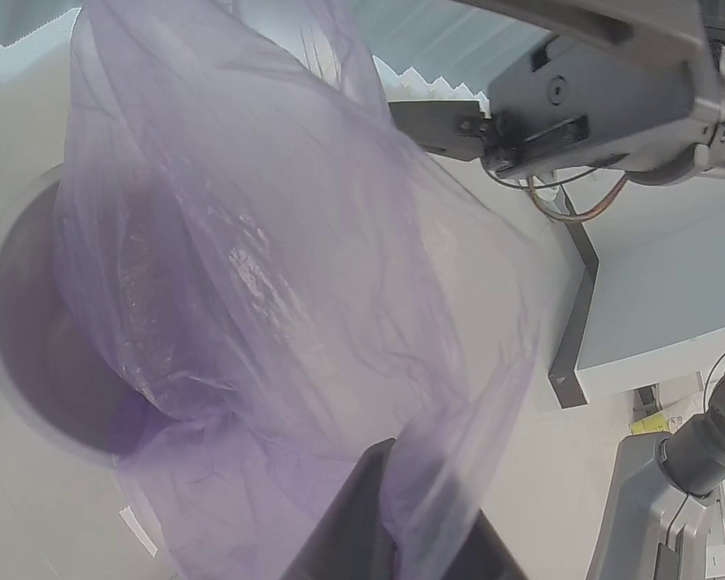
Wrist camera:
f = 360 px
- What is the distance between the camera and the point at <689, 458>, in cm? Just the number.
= 29.0
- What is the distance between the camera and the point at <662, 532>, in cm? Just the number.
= 26.3
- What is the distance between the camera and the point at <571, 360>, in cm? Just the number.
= 107.0
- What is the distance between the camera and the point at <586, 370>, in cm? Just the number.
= 99.0
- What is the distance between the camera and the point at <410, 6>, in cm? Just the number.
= 69.9
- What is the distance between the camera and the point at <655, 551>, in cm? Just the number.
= 24.5
